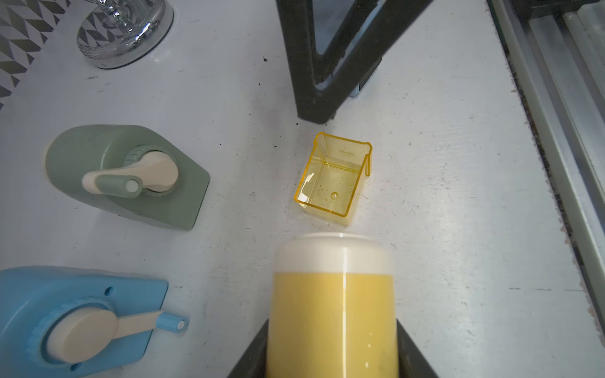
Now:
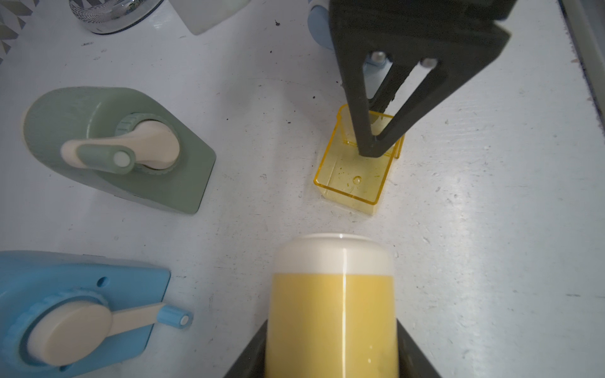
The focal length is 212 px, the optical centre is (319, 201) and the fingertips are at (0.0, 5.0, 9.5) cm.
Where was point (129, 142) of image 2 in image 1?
[137, 171]
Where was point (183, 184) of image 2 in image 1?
[180, 203]
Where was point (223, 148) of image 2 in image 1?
[216, 171]
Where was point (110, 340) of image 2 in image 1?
[115, 343]
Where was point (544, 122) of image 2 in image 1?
[490, 142]
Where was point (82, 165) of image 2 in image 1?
[99, 192]
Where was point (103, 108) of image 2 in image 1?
[115, 143]
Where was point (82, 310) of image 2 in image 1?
[93, 315]
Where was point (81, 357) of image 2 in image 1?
[91, 355]
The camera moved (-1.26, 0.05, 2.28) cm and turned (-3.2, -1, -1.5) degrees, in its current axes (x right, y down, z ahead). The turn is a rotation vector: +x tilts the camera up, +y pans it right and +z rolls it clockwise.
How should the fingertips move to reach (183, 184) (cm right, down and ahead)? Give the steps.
Same point in image 1: (180, 203)
Lens distortion: small
Corrected for the turn = (180, 203) rotated by (3.2, 1, 1.5) degrees = (185, 188)
Parallax in y = 188 - 184 = 4 px, too small to triangulate
Estimated depth ~ 15.9 cm
Right of the camera = (x - centre x) * depth / focal length = (183 - 319) * 15.9 / 212 = -10.2 cm
Down from the camera = (y - centre y) * depth / focal length = (184 - 201) * 15.9 / 212 = -1.3 cm
From the fingertips = (right, down, depth) - fingertips = (-10.2, -1.3, 15.9) - (0.0, 5.0, 9.5) = (-10.2, -6.3, 6.4) cm
Between the fingers? no
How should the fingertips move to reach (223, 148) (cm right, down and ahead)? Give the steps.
Same point in image 1: (216, 171)
Lens distortion: small
Corrected for the turn = (216, 171) rotated by (3.2, 1, 1.5) degrees = (221, 156)
Parallax in y = 156 - 148 = 8 px, too small to triangulate
Estimated depth ~ 19.5 cm
Right of the camera ~ -8.9 cm
Down from the camera ~ -4.6 cm
From the fingertips = (right, down, depth) - fingertips = (-8.9, -4.6, 19.5) - (0.0, 5.0, 9.5) = (-8.9, -9.6, 10.0) cm
Between the fingers? no
